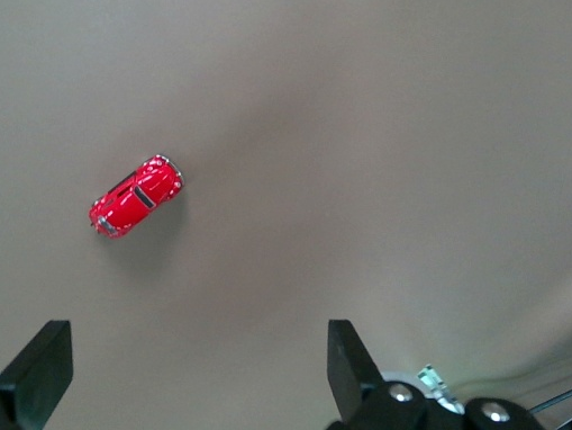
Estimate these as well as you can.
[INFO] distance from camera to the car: 16.4 inches.
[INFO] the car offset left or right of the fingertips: 2.3 inches to the left.
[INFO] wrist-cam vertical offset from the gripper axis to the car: 0.9 inches up.
